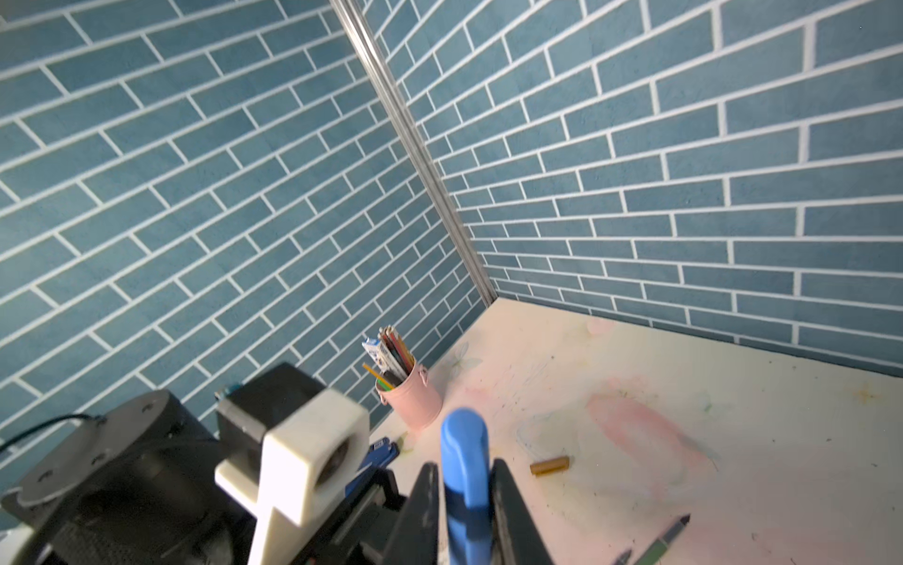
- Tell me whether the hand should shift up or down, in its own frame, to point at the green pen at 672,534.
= down
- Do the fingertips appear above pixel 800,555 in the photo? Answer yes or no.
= Yes.
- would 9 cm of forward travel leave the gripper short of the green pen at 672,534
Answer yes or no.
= Yes.
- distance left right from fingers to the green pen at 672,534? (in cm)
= 24 right
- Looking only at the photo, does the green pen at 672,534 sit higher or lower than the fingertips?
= Lower.
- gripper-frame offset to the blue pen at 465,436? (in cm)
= 0 right, 2 up, 0 back
